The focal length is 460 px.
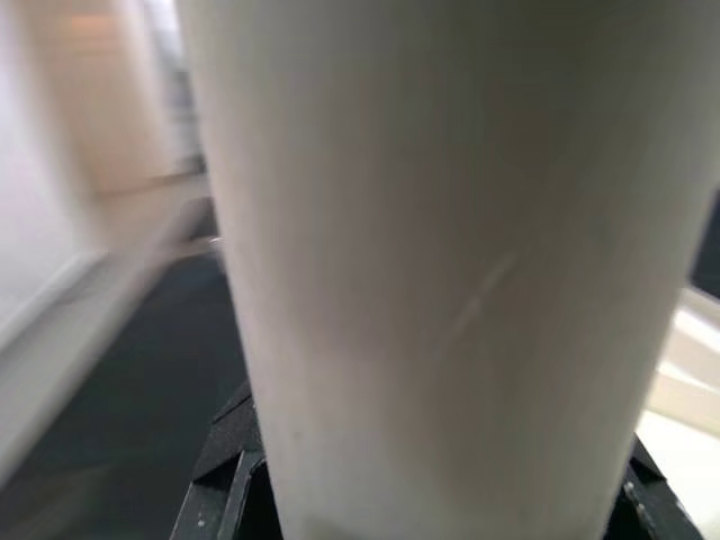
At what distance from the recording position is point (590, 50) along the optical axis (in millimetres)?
35

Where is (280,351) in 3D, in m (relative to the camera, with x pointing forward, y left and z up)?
(0.055, 0.010, -0.010)

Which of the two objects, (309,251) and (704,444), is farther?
(704,444)

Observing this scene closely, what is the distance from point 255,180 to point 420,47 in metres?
0.020

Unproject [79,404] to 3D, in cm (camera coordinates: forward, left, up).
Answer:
(33.6, 21.2, -10.4)

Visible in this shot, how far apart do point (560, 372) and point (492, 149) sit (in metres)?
0.026

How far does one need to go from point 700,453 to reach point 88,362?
1.416 ft

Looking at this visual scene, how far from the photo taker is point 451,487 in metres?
0.055

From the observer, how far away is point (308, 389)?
0.054m

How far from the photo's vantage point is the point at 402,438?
2.06 inches

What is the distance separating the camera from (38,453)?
30.0 centimetres

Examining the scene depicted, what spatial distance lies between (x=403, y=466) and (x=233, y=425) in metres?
0.031

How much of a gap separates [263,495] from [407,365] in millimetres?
33

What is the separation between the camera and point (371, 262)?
0.145 feet

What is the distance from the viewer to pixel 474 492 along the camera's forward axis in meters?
0.055

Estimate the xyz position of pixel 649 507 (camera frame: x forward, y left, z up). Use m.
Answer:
(0.061, -0.039, -0.033)

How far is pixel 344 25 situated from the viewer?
0.037 m

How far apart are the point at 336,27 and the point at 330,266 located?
22mm

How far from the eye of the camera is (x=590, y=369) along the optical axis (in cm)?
4.9

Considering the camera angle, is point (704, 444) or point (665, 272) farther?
point (704, 444)

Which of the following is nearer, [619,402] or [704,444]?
[619,402]
